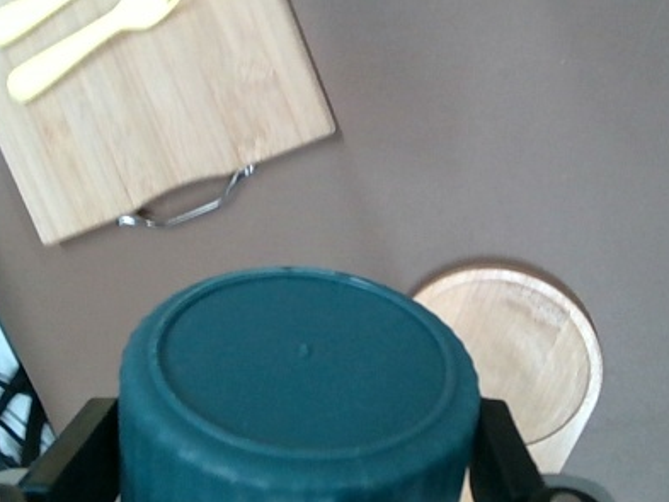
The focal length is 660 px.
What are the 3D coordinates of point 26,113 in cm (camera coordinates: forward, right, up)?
(46.2, -22.0, 9.8)

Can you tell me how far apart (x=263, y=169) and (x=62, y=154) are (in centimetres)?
14.6

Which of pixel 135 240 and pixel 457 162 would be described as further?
pixel 135 240

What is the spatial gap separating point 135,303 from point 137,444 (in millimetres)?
403

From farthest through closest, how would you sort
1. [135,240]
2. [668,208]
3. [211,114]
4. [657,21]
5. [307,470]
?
1. [135,240]
2. [211,114]
3. [668,208]
4. [657,21]
5. [307,470]

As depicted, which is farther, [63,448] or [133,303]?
[133,303]

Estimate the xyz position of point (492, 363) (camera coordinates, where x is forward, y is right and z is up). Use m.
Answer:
(0.442, 0.104, -0.074)

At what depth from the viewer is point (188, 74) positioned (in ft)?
1.397

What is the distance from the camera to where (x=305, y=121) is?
1.368 feet

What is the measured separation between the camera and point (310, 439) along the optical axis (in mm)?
117

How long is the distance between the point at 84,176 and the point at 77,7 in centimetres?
11.6

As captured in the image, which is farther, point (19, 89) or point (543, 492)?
point (19, 89)

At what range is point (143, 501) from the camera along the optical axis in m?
0.126

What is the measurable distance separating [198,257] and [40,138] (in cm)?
14.1

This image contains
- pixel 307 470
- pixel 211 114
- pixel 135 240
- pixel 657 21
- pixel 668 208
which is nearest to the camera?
pixel 307 470

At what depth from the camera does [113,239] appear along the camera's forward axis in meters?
0.496

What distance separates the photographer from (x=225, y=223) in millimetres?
470

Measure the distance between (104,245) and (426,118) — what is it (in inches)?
10.22

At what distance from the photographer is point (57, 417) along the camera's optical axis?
0.558 meters

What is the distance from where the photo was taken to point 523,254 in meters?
0.426

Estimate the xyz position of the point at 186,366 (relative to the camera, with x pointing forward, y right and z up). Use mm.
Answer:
(130, -29, -22)

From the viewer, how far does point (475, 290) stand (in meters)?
0.430

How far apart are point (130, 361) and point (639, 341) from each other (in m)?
0.379
